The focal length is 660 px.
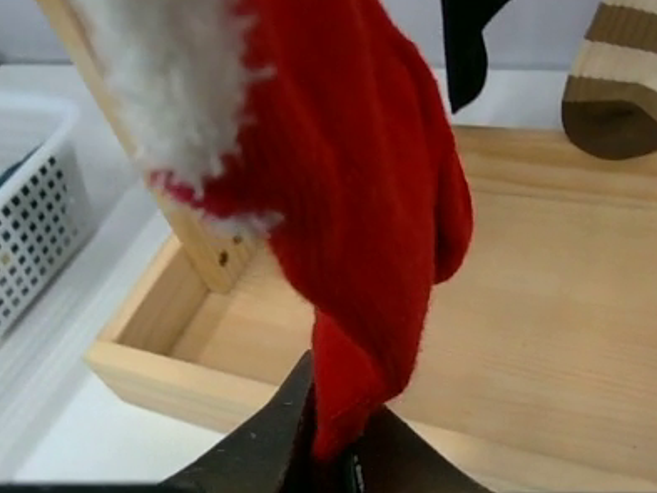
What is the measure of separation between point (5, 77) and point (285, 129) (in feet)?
2.943

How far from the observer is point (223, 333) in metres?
0.437

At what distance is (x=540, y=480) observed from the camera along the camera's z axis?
269 mm

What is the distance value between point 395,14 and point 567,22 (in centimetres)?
15.5

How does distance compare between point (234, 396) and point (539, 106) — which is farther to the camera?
point (539, 106)

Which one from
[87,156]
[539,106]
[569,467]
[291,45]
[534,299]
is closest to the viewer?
[291,45]

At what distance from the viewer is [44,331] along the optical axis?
49.2 cm

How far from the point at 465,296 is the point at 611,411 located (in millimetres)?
111

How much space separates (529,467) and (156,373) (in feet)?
0.675

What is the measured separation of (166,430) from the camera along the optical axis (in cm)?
40.0

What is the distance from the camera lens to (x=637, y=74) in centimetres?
37.9

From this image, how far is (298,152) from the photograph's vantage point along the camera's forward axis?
6.5cm

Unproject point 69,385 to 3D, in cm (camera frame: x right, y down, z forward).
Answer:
(-17.7, 9.5, 44.7)

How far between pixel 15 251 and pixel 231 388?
0.226 m

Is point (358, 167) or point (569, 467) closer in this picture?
point (358, 167)

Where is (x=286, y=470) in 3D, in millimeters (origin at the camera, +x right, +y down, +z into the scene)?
(-5, 29, 83)

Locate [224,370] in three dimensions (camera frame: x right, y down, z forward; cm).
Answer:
(-6.6, 7.9, 41.5)

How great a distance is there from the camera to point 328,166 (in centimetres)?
6.9

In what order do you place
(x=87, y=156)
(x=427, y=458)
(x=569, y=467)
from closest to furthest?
(x=427, y=458) → (x=569, y=467) → (x=87, y=156)

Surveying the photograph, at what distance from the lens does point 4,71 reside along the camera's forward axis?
0.854 meters

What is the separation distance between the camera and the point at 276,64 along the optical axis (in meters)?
0.062

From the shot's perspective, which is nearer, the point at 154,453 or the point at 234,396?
the point at 234,396
